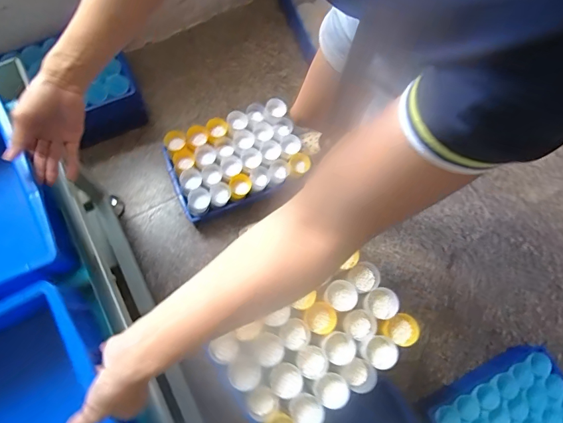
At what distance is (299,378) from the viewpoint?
0.743 meters

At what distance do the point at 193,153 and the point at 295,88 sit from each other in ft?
1.497

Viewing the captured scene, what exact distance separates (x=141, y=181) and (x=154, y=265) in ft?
0.922

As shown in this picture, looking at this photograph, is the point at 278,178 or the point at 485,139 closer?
the point at 485,139

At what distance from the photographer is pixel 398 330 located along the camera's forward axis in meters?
0.787

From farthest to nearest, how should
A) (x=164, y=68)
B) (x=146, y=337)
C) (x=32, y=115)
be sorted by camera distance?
(x=164, y=68) > (x=32, y=115) > (x=146, y=337)

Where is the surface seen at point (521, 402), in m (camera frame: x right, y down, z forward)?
(0.629, 0.506, 1.048)

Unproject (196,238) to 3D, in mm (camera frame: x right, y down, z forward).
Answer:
(-272, 86, 1185)

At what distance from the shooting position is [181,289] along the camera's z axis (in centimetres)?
34.7

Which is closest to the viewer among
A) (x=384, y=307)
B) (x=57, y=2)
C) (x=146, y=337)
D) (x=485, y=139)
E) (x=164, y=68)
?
(x=485, y=139)

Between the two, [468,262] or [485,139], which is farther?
[468,262]

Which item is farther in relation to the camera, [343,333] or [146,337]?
[343,333]

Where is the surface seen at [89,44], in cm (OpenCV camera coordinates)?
(-22.5, -19.5, 43.0)

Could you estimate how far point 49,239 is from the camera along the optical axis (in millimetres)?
458

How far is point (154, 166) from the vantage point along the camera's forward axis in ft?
4.028

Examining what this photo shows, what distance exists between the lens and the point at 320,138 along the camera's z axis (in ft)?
3.910

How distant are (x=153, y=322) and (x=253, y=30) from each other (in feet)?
4.205

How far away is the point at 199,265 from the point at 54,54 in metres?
0.808

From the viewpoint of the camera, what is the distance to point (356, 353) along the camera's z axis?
76.2cm

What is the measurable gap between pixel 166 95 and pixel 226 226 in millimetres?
500

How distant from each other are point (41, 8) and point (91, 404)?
1.160 m

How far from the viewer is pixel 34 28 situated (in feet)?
3.502

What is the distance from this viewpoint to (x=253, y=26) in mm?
1382
